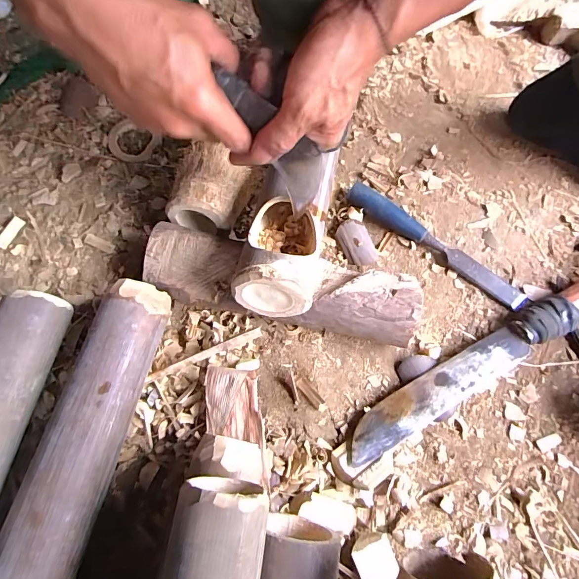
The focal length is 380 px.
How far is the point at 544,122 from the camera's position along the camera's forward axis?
50.1 cm

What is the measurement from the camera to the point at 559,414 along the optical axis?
36.6 cm

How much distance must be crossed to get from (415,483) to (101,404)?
0.283m

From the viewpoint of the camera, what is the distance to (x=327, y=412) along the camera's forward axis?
36.4 centimetres

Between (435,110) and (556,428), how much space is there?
431mm

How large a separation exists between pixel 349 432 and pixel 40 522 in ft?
0.825

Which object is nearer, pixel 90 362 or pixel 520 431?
pixel 90 362

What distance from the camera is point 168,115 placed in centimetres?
24.5

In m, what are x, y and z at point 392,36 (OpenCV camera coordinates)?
(0.064, -0.158, 0.234)

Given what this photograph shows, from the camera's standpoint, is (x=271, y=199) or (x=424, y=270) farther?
(x=424, y=270)

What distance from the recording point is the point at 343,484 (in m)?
0.337

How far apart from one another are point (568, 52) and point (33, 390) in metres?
0.849

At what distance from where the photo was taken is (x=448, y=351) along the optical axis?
0.391 metres

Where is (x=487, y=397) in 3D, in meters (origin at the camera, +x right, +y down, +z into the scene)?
(0.196, 0.107, 0.373)

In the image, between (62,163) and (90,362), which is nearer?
(90,362)

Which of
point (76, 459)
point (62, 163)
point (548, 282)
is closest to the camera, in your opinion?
point (76, 459)

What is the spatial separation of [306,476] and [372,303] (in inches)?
6.61

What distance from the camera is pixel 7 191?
45.7cm

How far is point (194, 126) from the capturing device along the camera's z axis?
10.18 inches

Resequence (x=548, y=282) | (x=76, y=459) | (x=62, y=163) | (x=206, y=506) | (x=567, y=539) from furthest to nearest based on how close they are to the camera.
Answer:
(x=62, y=163) > (x=548, y=282) > (x=567, y=539) > (x=76, y=459) > (x=206, y=506)

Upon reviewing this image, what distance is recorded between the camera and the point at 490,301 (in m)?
0.410

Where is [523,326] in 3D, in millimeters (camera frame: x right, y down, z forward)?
(236, 37, 378)

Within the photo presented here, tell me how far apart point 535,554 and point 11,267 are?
588 mm
